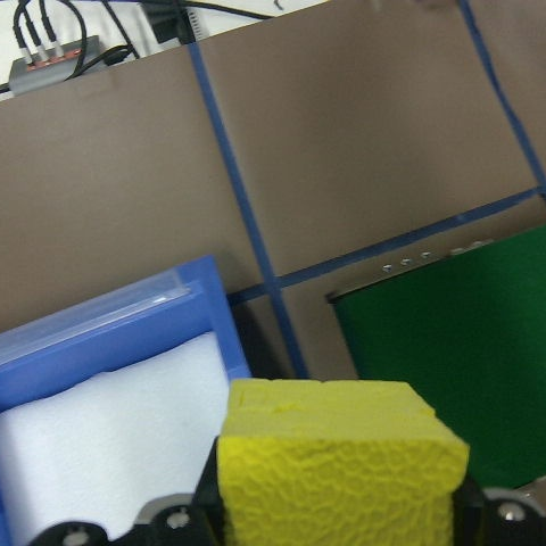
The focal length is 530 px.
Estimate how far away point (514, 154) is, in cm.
43.5
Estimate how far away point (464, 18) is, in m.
0.46
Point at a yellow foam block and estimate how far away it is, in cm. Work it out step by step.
Position in the image: (336, 463)
Endpoints: (218, 462), (465, 462)
Size in the image = 465 − 218 = 247 px
True size ≈ 5.3 cm
Distance = focal length × true size / size in the image = 530 × 5.3 / 247 = 11.4 cm
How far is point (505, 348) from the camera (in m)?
0.34
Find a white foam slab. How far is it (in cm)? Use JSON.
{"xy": [121, 440], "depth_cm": 36.5}
